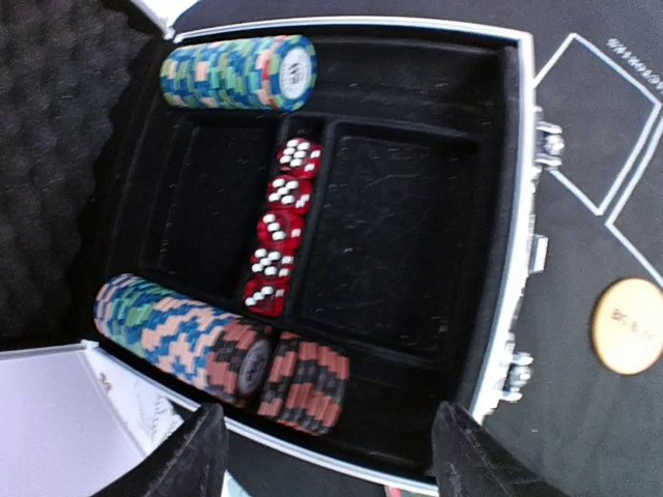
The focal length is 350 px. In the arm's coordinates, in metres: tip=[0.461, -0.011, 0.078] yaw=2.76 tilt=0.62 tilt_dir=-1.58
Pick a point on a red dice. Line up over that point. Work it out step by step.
Red dice: pixel (281, 243)
Spot straight below the gripper: (360, 379)
Offset right in the picture ≈ -0.036 m
Offset up in the picture ≈ 0.061 m
Picture right, in the arm's axes = (cos(yaw), sin(yaw)) = (cos(2.76), sin(2.76)) = (-0.928, 0.372)
Picture up, in the arm's axes = (-sin(yaw), cos(yaw)) = (-0.372, -0.928)
Move = offset right * picture right + offset up * picture up = -0.036 * (-0.928, 0.372) + 0.061 * (-0.372, -0.928) = (0.011, -0.070) m
Target = tip + move = (0.461, -0.011) + (0.011, -0.070) = (0.472, -0.081) m
Length of the move = sqrt(0.011^2 + (-0.070)^2) = 0.071 m
Lined up already (within 0.02 m)? 0.071 >= 0.02, so no
